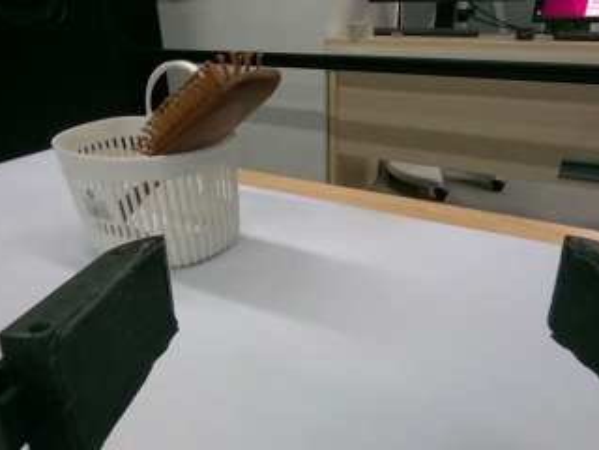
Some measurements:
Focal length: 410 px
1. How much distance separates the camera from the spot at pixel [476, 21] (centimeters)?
173 centimeters.
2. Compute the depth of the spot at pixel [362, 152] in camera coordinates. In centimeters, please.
155 centimeters.
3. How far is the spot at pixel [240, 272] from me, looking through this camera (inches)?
13 inches.
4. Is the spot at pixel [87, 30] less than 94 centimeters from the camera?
No.
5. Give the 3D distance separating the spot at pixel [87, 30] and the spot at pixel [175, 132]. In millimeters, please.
1476 millimeters.
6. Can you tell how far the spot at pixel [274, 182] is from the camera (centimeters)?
59 centimeters.
